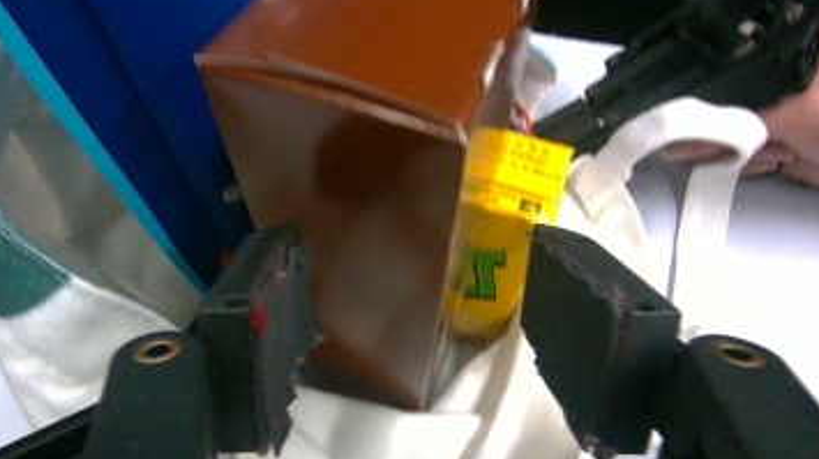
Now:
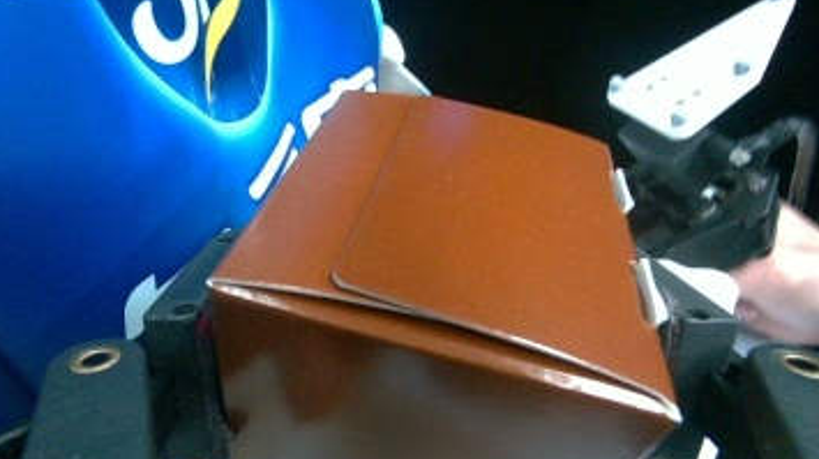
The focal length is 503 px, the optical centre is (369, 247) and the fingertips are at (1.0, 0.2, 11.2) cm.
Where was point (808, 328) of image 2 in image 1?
out of view
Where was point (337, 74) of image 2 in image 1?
out of view
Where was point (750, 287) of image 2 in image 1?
[781, 126]
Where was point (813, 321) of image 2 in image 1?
out of view
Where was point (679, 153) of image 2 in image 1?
out of view
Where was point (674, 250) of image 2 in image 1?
[702, 88]
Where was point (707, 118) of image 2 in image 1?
out of view
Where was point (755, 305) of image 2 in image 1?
[788, 146]
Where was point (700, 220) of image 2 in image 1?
[733, 57]
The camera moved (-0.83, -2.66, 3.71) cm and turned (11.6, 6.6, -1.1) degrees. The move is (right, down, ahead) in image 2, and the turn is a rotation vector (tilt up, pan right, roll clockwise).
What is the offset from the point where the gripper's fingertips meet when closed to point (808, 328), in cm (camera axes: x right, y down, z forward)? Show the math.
Match in image 1: out of view, so can't triangulate
Estimated depth ≈ 25.6 cm
Right of the camera ≈ 22.6 cm
Down from the camera ≈ 4.2 cm
From the fingertips = (right, down, depth) - fingertips = (22.6, 4.2, 25.6) - (1.0, 0.2, 11.2) = (21.6, 4.0, 14.4) cm
Between the fingers? no
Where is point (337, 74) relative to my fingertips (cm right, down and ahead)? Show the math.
Match in image 1: out of view, so can't triangulate
Estimated depth ≈ 15.0 cm
Right of the camera = (x - centre x) × depth / focal length = (337 - 369) × 15.0 / 503 = -1.0 cm
Down from the camera = (y - centre y) × depth / focal length = (74 - 247) × 15.0 / 503 = -5.2 cm
From the fingertips = (right, down, depth) - fingertips = (-1.0, -5.2, 15.0) - (1.0, 0.2, 11.2) = (-2.0, -5.4, 3.8) cm
Between the fingers? no
